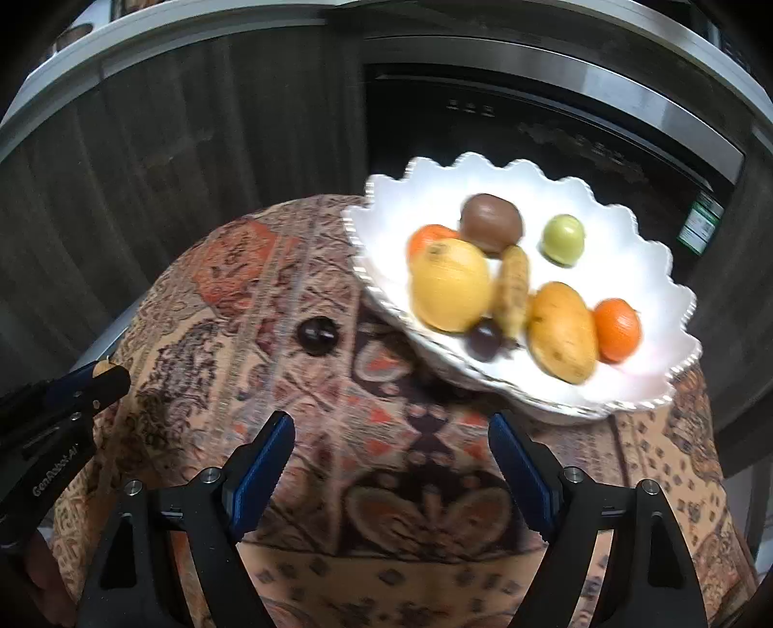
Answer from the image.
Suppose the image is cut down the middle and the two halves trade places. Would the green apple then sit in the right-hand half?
no
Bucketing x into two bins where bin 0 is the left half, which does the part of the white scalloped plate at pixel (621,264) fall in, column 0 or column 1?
column 1
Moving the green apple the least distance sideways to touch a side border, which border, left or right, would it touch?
right
